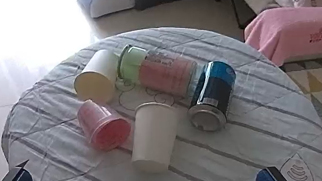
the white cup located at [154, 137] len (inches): 3.9
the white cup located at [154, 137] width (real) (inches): 2.3
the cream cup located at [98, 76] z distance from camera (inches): 18.1
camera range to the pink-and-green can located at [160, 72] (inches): 18.7
